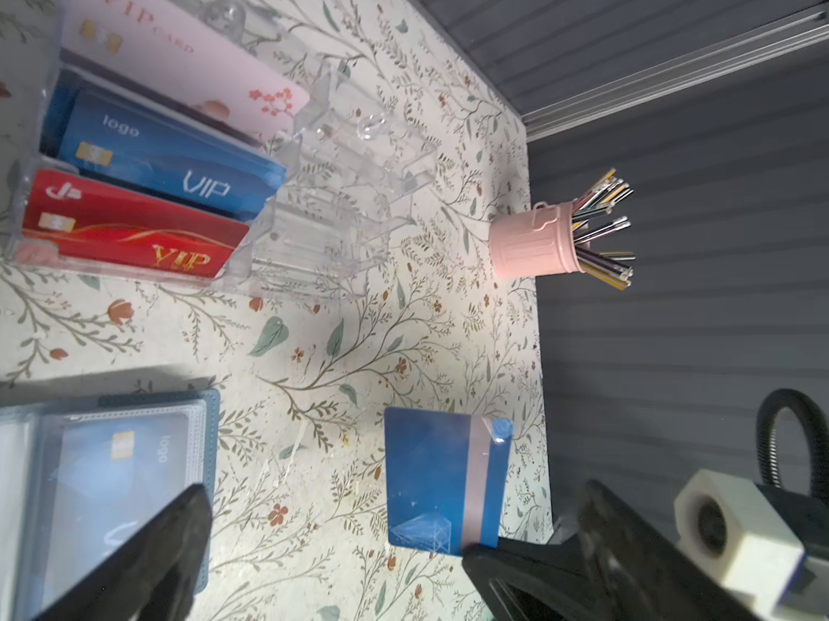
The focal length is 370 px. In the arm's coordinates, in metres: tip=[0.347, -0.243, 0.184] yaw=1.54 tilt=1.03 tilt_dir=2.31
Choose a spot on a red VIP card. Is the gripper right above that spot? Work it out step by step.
Red VIP card: pixel (103, 223)
Going straight down, the gripper lands at: (165, 437)
Error right in the image ~ -0.037 m
Error up in the image ~ 0.091 m
Image right, in the arm's axes = (cos(yaw), sin(yaw)) = (cos(1.54), sin(1.54)) = (0.031, 1.000)
Image up, in the arm's axes = (-sin(yaw), cos(yaw)) = (-1.000, 0.031)
Move = error right * image right + error up * image up = -0.037 * (0.031, 1.000) + 0.091 * (-1.000, 0.031) = (-0.092, -0.034) m
Goal = tip + move = (0.347, -0.243) + (-0.092, -0.034) = (0.255, -0.277) m
Distance to move = sqrt((-0.092)**2 + (-0.034)**2) = 0.098 m
Lined up (within 0.02 m)? 0.098 >= 0.02, so no
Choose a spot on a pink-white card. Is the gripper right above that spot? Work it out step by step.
Pink-white card: pixel (125, 28)
Going straight down, the gripper lands at: (165, 437)
Error right in the image ~ -0.048 m
Error up in the image ~ 0.145 m
Image right, in the arm's axes = (cos(yaw), sin(yaw)) = (cos(1.54), sin(1.54)) = (0.031, 1.000)
Image up, in the arm's axes = (-sin(yaw), cos(yaw)) = (-1.000, 0.031)
Move = error right * image right + error up * image up = -0.048 * (0.031, 1.000) + 0.145 * (-1.000, 0.031) = (-0.146, -0.044) m
Goal = tip + move = (0.347, -0.243) + (-0.146, -0.044) = (0.201, -0.287) m
Distance to move = sqrt((-0.146)**2 + (-0.044)**2) = 0.152 m
Lined up (within 0.02 m)? 0.152 >= 0.02, so no
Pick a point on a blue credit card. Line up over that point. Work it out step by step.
Blue credit card: pixel (122, 141)
Going straight down, the gripper lands at: (165, 437)
Error right in the image ~ -0.041 m
Error up in the image ~ 0.116 m
Image right, in the arm's axes = (cos(yaw), sin(yaw)) = (cos(1.54), sin(1.54)) = (0.031, 1.000)
Image up, in the arm's axes = (-sin(yaw), cos(yaw)) = (-1.000, 0.031)
Move = error right * image right + error up * image up = -0.041 * (0.031, 1.000) + 0.116 * (-1.000, 0.031) = (-0.117, -0.037) m
Goal = tip + move = (0.347, -0.243) + (-0.117, -0.037) = (0.230, -0.280) m
Distance to move = sqrt((-0.117)**2 + (-0.037)**2) = 0.123 m
Lined up before moving (within 0.02 m)? 0.123 >= 0.02, so no
